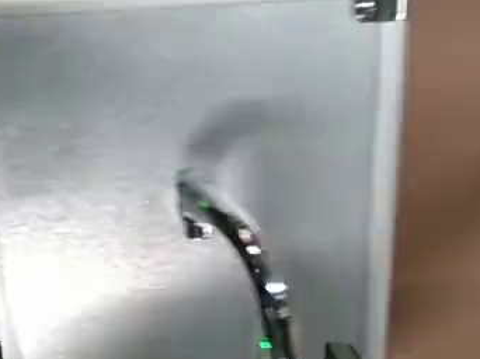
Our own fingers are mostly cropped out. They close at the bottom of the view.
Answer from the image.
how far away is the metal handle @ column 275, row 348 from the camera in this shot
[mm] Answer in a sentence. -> I'd estimate 165mm.
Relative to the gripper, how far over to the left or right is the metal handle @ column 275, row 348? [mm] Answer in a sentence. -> My estimate is 32mm right.
